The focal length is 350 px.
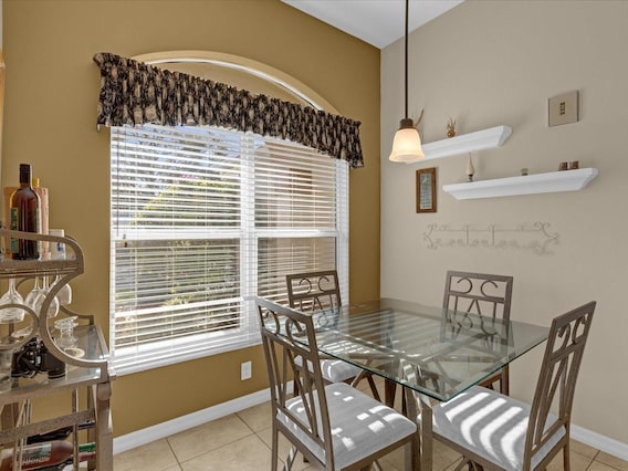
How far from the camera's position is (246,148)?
265cm

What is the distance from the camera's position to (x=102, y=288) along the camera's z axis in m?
2.08

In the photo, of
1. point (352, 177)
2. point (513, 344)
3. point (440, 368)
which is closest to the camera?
point (440, 368)

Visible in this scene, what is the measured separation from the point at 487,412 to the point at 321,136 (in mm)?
2287

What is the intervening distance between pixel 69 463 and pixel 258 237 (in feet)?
5.67

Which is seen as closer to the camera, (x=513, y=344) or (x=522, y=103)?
(x=513, y=344)

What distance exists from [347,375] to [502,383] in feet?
3.02

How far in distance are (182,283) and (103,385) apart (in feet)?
4.42

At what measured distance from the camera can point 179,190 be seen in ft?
7.79

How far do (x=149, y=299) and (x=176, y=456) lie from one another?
961 mm

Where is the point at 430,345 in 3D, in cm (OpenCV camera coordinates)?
(57, 54, 171)

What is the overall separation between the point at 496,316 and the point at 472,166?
1.14 m

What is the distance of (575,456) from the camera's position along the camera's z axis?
81.7 inches

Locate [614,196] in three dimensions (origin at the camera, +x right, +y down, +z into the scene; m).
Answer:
(1.79, -0.23, 2.06)

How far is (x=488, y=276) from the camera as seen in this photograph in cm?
227

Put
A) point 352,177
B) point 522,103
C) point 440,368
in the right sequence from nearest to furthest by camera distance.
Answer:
point 440,368
point 522,103
point 352,177

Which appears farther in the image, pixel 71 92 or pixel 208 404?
pixel 208 404

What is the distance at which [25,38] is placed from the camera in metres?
1.85

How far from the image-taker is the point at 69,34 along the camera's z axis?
77.5 inches

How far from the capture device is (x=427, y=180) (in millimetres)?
3059

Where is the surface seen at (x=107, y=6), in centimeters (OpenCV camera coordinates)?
(-122, -136, 208)

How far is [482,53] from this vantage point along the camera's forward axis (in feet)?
8.85

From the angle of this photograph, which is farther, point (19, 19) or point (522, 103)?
point (522, 103)
